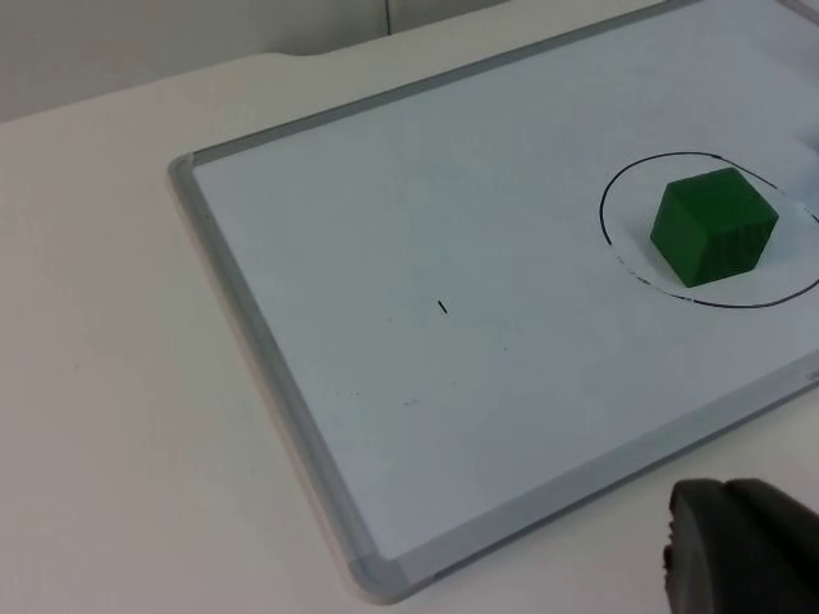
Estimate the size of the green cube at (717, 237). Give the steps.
Physical size ~ 6.7 cm
Edges: (700, 176), (728, 277)
Size in pixels = sqrt((728 - 700)**2 + (277 - 176)**2) = 105 px
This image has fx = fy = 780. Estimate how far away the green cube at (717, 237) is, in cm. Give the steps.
Distance from the camera = focal length * physical size / size in pixels = 780 * 6.7 / 105 = 49.8 cm
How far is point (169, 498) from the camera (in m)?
0.43
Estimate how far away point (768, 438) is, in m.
0.44
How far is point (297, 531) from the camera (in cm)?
41.2
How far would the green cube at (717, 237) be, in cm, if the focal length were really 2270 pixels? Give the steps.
Distance from the camera = focal length * physical size / size in pixels = 2270 * 6.7 / 105 = 144.8 cm
